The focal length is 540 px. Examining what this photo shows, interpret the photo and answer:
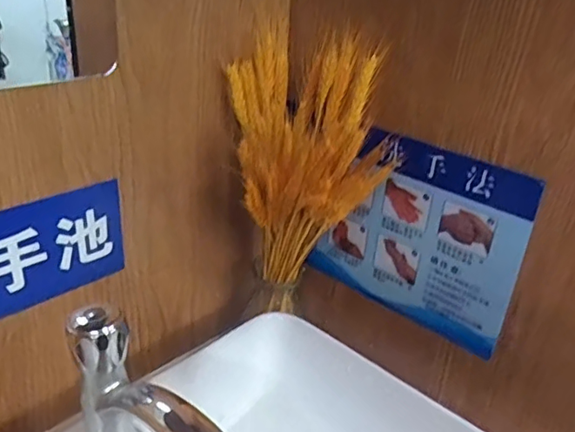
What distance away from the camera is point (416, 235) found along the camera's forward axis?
21.97 inches

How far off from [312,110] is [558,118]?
0.22 m

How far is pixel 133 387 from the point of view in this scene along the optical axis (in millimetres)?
362

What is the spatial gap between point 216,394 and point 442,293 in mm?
253

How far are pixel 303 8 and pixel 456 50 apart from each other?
177mm

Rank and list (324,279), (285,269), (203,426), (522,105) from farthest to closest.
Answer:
(324,279) > (285,269) > (522,105) > (203,426)

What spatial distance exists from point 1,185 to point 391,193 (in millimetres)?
360

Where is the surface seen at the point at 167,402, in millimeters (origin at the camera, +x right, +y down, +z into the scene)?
(-75, 117, 341)

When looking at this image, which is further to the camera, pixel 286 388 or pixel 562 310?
pixel 286 388

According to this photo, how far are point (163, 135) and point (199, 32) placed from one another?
0.10 metres

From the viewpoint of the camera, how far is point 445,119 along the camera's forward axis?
19.82 inches

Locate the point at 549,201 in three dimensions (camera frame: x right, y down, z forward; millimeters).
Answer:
(220, -12, 457)

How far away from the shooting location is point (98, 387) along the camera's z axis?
1.222ft

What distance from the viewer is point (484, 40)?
453 mm

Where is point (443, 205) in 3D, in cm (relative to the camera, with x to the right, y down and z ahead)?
(15.1, -1.1, 52.7)

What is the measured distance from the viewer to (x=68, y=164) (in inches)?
18.09

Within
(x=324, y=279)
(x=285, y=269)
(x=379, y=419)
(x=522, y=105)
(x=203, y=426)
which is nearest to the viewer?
(x=203, y=426)

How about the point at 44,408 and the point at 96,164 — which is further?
the point at 44,408

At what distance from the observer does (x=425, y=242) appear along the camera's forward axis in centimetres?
55.2

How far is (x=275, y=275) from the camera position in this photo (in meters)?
0.62

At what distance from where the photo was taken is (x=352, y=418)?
53.0 centimetres

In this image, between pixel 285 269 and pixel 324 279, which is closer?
pixel 285 269

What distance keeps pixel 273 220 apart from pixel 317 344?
0.14 m
